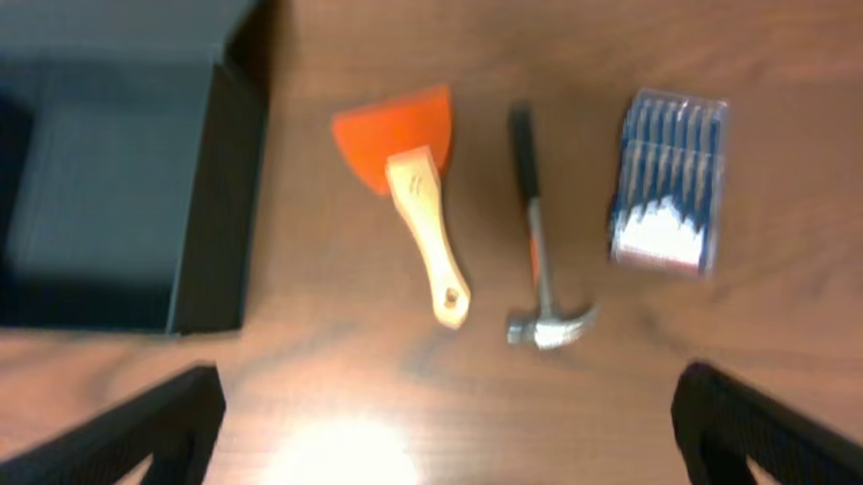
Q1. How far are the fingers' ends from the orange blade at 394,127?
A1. 27.7 cm.

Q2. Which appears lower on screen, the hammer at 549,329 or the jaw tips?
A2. The jaw tips.

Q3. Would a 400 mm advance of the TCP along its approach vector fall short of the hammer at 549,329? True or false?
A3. False.

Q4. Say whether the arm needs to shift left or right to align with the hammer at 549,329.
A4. Right.

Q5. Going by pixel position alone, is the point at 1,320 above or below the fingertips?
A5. Above.

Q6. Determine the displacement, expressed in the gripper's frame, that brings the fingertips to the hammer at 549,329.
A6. 8.7 cm to the right, 11.8 cm down, 19.0 cm forward.

